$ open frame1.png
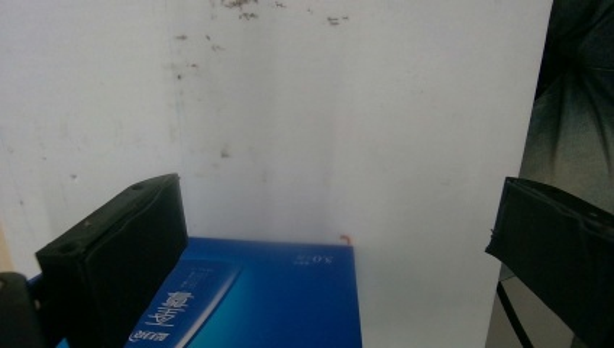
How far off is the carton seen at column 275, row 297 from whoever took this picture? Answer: The camera sees the carton seen at column 275, row 297 at a depth of 0.222 metres.
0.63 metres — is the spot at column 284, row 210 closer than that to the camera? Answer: Yes.
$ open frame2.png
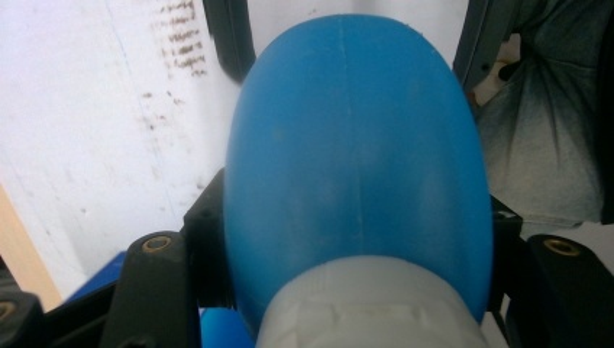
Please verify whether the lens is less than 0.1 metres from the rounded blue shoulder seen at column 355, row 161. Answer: Yes.
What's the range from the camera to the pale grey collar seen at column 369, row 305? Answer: The pale grey collar seen at column 369, row 305 lies at roughly 0.052 metres from the camera.
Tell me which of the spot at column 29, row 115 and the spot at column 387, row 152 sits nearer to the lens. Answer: Comparing the spot at column 29, row 115 and the spot at column 387, row 152, the smaller distance from the camera belongs to the spot at column 387, row 152.
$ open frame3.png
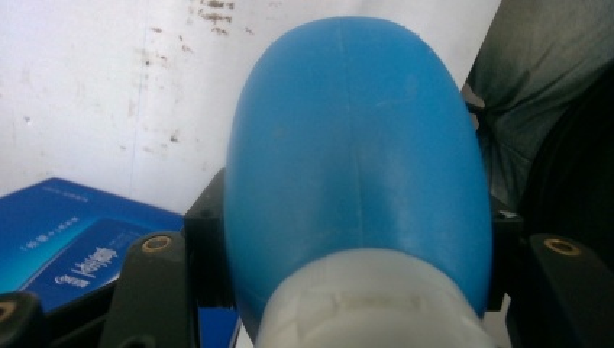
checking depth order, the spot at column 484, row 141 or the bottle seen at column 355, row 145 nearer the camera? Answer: Measured from the camera, the closer of the spot at column 484, row 141 and the bottle seen at column 355, row 145 is the bottle seen at column 355, row 145.
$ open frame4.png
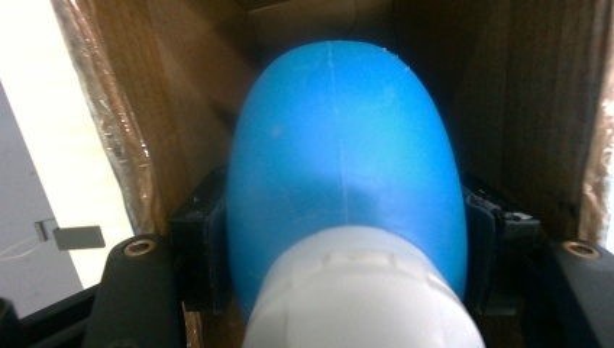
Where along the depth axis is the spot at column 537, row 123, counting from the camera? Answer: The distance between the lens and the spot at column 537, row 123 is 0.064 metres.
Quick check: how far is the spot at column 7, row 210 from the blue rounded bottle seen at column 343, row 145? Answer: The straight-line distance between the spot at column 7, row 210 and the blue rounded bottle seen at column 343, row 145 is 0.373 metres.
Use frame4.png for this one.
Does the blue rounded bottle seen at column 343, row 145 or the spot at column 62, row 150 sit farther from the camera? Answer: Of the blue rounded bottle seen at column 343, row 145 and the spot at column 62, row 150, the camera is farther from the spot at column 62, row 150.
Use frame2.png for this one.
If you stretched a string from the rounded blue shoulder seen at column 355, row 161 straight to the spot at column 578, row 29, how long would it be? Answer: The direct distance between the rounded blue shoulder seen at column 355, row 161 and the spot at column 578, row 29 works out to 0.426 metres.
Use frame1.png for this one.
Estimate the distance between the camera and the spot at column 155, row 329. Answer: The image puts the spot at column 155, row 329 at a depth of 0.188 metres.
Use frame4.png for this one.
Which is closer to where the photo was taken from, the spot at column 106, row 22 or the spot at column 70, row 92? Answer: Between the spot at column 106, row 22 and the spot at column 70, row 92, the one that comes first in depth is the spot at column 106, row 22.
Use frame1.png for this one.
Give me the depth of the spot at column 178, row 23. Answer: The distance between the lens and the spot at column 178, row 23 is 0.257 metres.
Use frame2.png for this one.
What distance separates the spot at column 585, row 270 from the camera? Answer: The range from the camera to the spot at column 585, row 270 is 0.065 metres.
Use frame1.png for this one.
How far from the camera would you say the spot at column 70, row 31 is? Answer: The camera sees the spot at column 70, row 31 at a depth of 0.266 metres.
